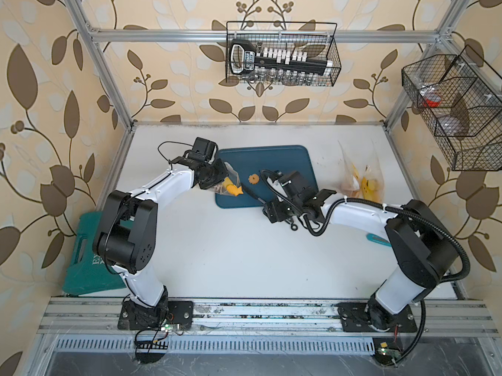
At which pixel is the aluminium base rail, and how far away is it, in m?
(300, 320), 0.752 m
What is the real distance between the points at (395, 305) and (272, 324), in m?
0.321
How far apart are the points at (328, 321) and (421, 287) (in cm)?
36.1
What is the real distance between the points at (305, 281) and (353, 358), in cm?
20.6
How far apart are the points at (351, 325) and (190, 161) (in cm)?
61.8
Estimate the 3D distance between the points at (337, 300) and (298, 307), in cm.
11.7
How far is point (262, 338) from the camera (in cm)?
72.3
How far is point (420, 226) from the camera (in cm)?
51.3
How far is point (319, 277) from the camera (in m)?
0.819
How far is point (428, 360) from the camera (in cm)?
69.2
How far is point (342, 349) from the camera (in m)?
0.709
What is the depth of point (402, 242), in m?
0.462
